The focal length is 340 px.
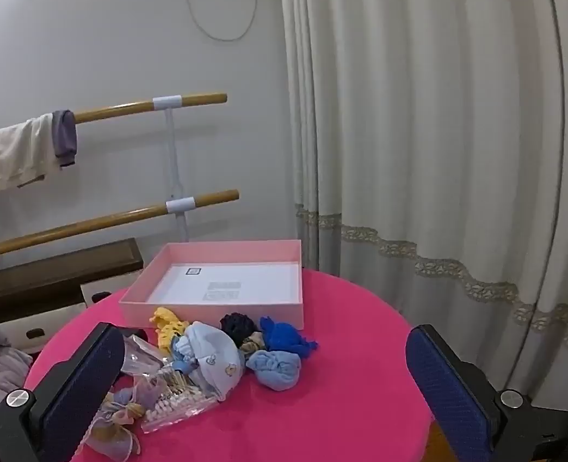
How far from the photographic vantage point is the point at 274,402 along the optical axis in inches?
13.63

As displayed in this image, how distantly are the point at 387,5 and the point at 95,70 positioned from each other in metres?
1.35

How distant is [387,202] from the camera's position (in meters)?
1.33

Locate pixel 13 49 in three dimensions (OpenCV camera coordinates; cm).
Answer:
(-129.2, -89.0, 105.1)

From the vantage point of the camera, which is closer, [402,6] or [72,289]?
[402,6]

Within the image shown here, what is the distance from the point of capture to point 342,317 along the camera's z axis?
1.634 ft

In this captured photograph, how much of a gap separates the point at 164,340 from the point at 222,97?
1.29m

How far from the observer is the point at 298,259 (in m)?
0.68

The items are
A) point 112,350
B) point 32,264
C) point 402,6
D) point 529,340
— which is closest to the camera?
point 112,350

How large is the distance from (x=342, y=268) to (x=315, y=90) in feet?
2.88

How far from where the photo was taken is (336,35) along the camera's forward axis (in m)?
1.30

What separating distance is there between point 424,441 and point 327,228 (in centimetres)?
148.6

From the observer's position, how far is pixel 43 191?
1.36 metres

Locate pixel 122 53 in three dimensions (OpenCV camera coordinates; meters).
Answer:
(-0.794, -0.890, 1.368)

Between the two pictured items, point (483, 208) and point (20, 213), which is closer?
point (483, 208)

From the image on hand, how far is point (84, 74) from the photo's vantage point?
1.30m

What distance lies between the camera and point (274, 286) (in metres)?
0.59
